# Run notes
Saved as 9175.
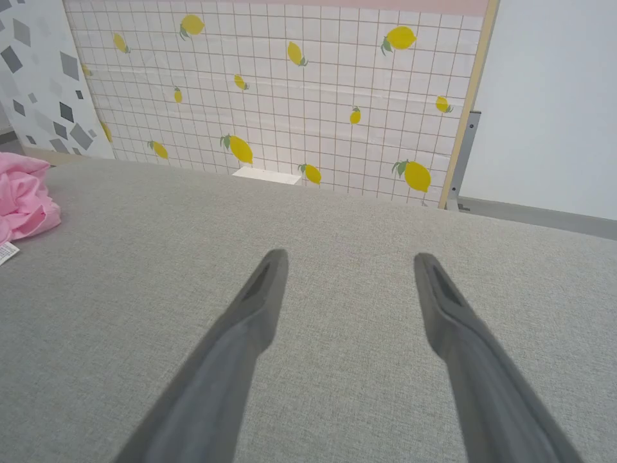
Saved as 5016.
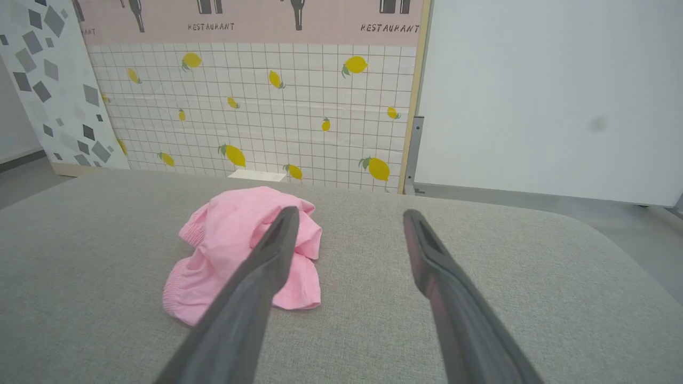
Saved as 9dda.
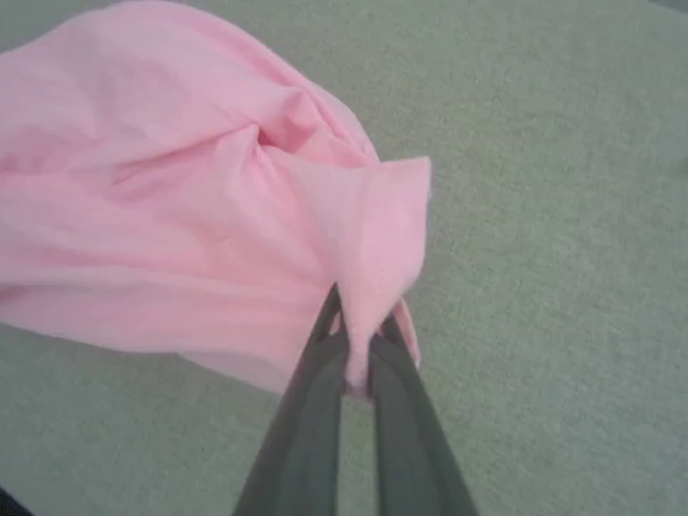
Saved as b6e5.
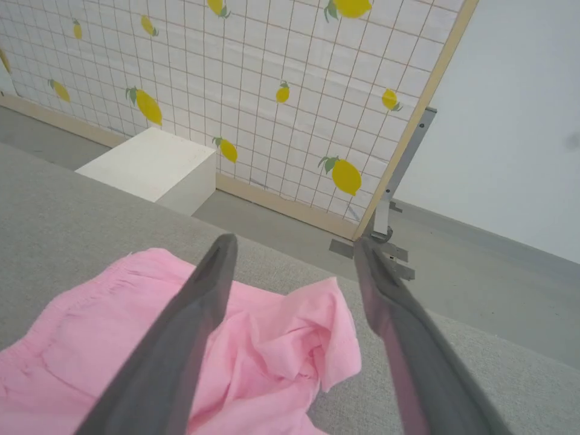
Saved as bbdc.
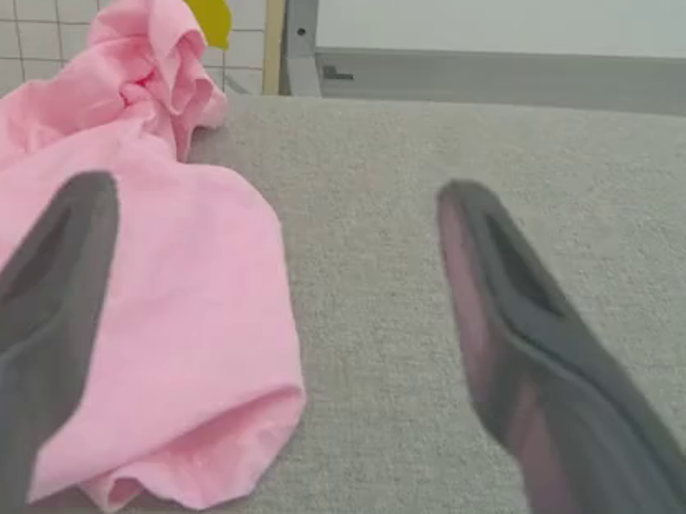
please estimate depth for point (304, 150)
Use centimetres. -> 40.4 cm
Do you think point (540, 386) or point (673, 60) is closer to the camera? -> Point (540, 386)
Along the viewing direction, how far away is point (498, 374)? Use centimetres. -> 8.7 cm
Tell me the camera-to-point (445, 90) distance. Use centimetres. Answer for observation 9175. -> 78.4 cm
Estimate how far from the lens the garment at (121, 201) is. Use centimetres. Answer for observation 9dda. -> 16.9 cm
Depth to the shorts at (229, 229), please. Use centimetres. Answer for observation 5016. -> 25.1 cm
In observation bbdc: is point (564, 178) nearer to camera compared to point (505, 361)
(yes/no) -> No
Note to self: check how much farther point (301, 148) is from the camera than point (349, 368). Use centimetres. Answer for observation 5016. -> 79.9 cm
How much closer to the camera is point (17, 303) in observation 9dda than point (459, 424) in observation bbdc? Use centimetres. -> 10.5 cm
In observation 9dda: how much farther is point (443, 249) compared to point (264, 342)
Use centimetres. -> 3.4 cm
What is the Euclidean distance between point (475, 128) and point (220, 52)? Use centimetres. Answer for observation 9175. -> 80.8 cm
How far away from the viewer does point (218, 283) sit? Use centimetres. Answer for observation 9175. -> 31.6 cm
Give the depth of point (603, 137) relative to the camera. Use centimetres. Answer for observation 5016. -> 98.1 cm
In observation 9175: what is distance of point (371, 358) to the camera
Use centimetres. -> 24.8 cm
